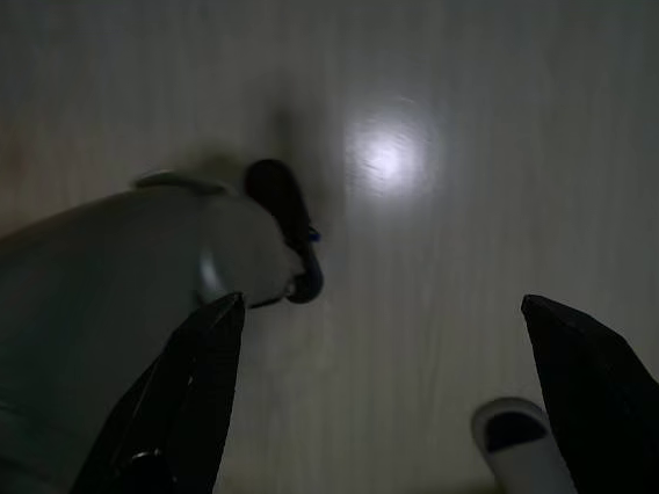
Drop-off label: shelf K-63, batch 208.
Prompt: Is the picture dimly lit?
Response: Yes, the picture is quite dark.

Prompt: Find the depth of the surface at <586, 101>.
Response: 56.9 centimetres

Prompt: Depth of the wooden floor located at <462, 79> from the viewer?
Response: 56.6 centimetres

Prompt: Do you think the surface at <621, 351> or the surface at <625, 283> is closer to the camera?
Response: the surface at <621, 351>

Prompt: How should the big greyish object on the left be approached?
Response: Slowly, with more light first.

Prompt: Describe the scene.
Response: A dim view looks down on a pale surface with faint wood-like grain and a bright reflection of light. Two dark gripper fingers reach in from the bottom corners. On the left is a large, blurry greyish object with a black part at its end, and a light-and-dark rounded item is partly visible at the lower right.

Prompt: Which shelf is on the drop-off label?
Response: Shelf K-63

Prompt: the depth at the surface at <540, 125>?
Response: 57.7 centimetres

